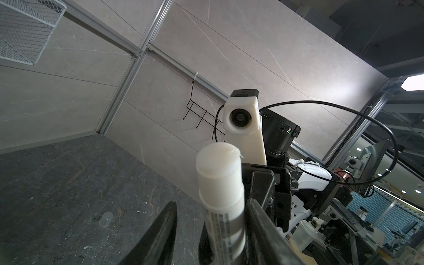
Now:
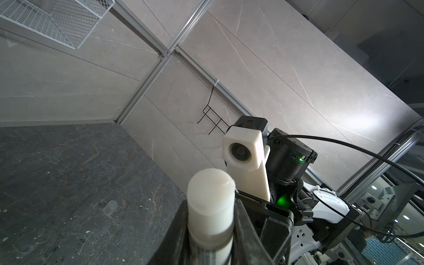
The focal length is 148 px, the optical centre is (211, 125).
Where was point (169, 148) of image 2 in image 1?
[159, 149]
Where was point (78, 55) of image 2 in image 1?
[40, 69]
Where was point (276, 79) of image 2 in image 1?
[254, 63]
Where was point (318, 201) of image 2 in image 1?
[303, 172]
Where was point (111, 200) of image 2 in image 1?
[105, 212]
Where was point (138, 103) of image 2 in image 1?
[119, 110]
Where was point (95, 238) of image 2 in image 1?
[95, 252]
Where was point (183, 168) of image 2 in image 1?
[177, 165]
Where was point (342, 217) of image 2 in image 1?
[327, 183]
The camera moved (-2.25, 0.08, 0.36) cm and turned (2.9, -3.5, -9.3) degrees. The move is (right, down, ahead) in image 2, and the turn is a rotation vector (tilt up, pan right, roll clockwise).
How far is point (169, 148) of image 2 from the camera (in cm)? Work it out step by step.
In image 1: (159, 149)
Lens distortion: small
With the camera's turn undone = (159, 149) rotated by (-2.9, 3.5, 9.3) degrees = (165, 148)
Parallax in x = 165 - 169 = -4 px, too small to triangulate
Depth ~ 78.6 cm
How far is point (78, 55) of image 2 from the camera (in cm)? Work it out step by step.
In image 1: (40, 69)
Lens distortion: small
With the camera's turn undone = (40, 69) rotated by (-2.9, 3.5, 9.3) degrees = (72, 57)
Parallax in x = 72 - 78 = -6 px, too small to triangulate
Depth ~ 44.2 cm
